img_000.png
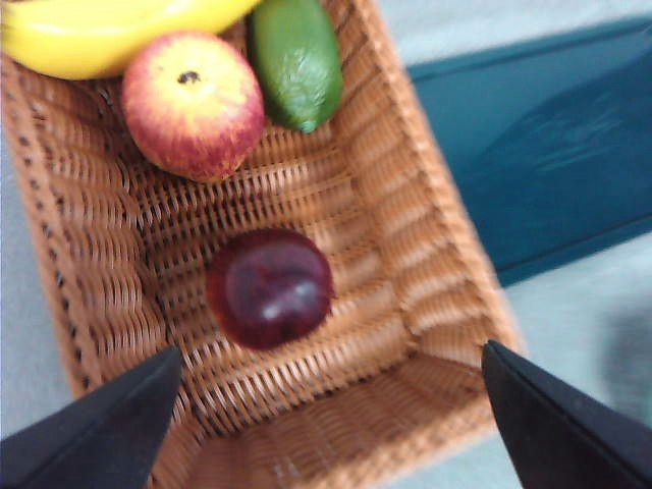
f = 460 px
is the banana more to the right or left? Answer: left
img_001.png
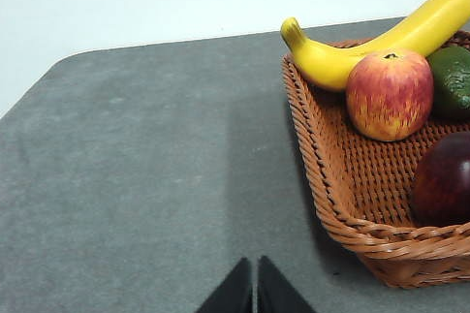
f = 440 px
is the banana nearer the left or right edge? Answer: right
